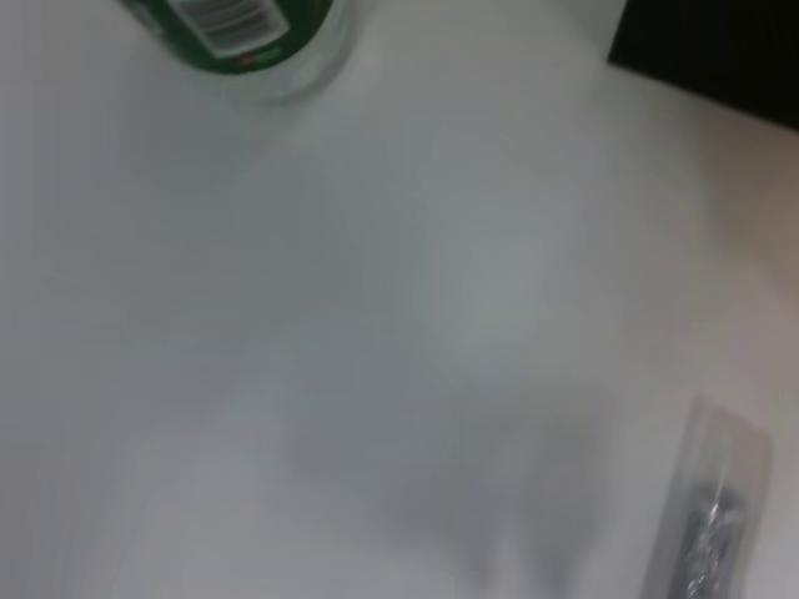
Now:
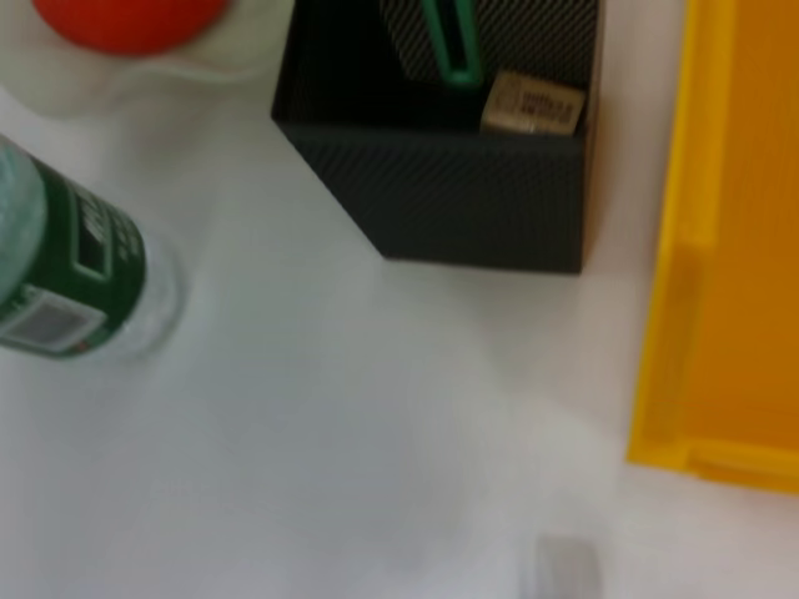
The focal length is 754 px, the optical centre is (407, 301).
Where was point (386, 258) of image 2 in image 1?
[609, 63]
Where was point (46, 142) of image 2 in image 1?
out of view
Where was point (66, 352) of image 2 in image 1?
[224, 63]
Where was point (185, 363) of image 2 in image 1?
[335, 126]
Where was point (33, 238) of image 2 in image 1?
out of view
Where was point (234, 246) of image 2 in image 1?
[422, 0]
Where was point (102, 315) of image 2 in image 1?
[286, 28]
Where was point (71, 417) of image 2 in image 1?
[185, 153]
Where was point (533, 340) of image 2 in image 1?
[768, 206]
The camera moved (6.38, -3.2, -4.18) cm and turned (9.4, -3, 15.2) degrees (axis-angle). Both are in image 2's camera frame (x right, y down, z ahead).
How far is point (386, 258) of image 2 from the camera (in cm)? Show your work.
In image 1: (609, 63)
Lens distortion: small
With the camera's turn undone = (609, 63) rotated by (-9.4, 3, -15.2) degrees = (590, 142)
Parallax in x = 590 - 386 = 204 px
Pixels from centre = 590 - 407 = 183 px
Depth = (focal length * move right - pixels from centre * move ahead) / parallax = (754 * 6.38 - 183 * (-4.18)) / 204 = (4810.52 - (-764.94)) / 204 = 5575.46 / 204 = 27.3 cm
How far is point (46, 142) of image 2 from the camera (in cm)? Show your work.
In image 1: out of view, so can't triangulate
Depth by eye ≈ 31.9 cm
